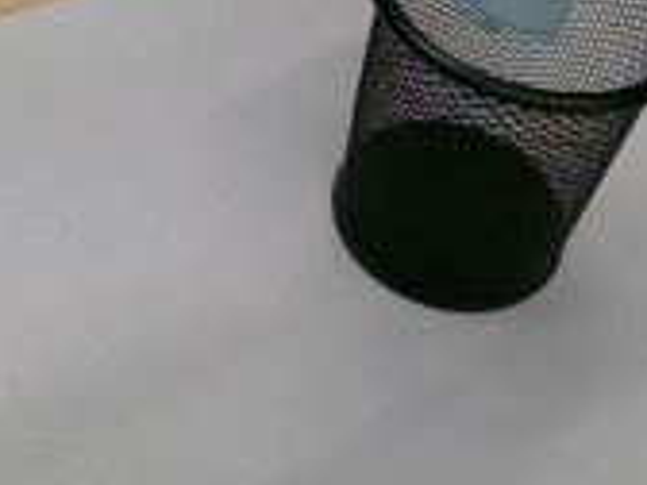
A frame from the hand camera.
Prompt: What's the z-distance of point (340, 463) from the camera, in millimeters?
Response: 241 millimeters.

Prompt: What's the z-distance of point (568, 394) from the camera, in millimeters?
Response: 265 millimeters.

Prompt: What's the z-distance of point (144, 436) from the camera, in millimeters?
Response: 237 millimeters.

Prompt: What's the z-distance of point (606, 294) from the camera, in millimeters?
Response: 290 millimeters.

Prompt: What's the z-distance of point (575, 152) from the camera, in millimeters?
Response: 218 millimeters.

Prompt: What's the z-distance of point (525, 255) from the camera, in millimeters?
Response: 261 millimeters.

